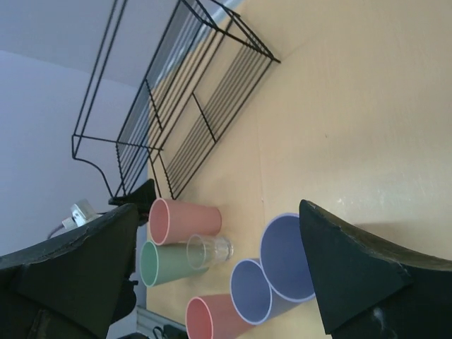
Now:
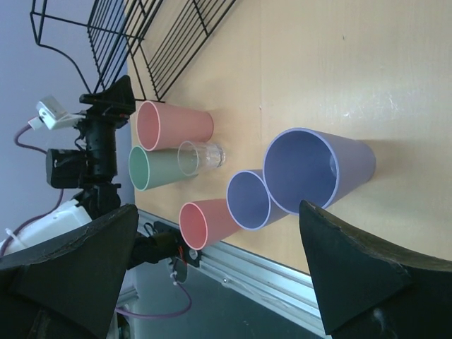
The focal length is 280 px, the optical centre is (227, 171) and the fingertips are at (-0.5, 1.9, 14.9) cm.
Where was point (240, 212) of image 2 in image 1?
[243, 304]
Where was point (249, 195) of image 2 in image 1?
[251, 285]
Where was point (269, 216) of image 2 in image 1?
[271, 307]
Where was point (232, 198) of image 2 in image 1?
[235, 290]
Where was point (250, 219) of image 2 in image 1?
[253, 311]
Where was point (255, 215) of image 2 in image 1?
[258, 307]
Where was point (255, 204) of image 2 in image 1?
[257, 295]
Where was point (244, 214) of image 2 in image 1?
[248, 306]
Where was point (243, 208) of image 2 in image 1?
[246, 300]
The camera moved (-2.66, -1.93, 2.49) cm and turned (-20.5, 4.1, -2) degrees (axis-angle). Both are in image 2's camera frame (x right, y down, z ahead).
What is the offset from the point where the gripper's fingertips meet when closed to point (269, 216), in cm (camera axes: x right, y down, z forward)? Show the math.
Match in image 1: (271, 307)
Lens distortion: small
Without the rotation = (271, 307) rotated by (20.5, -4.1, 2) degrees = (245, 198)
Parallax in x = 245 − 269 = -24 px
Pixels from centre = 245 − 227 = 18 px
Depth = (focal length × move right − pixels from centre × move ahead) ÷ parallax = (280 × (-2.66) − 18 × 2.49) ÷ (-24) = (-744.8 − 44.82) ÷ (-24) = -789.62 ÷ (-24) = 32.9 cm
Right of the camera = (x − centre x) × depth ÷ focal length = (269 − 227) × 32.9 ÷ 280 = 4.9 cm
Down from the camera = (y − centre y) × depth ÷ focal length = (216 − 171) × 32.9 ÷ 280 = 5.3 cm
Offset = (right, down, depth) − fingertips = (4.9, 5.3, 32.9) − (-0.5, 1.9, 14.9) = (5.4, 3.4, 18.0) cm
Between the fingers? no
